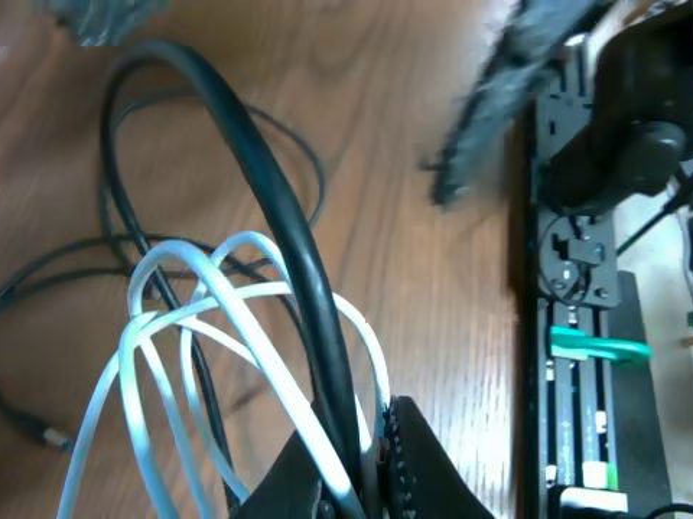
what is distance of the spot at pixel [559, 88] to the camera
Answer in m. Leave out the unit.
0.416
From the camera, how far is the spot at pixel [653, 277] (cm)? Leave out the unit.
139.3
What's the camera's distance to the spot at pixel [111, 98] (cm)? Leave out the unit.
36.9
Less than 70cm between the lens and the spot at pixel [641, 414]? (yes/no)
No
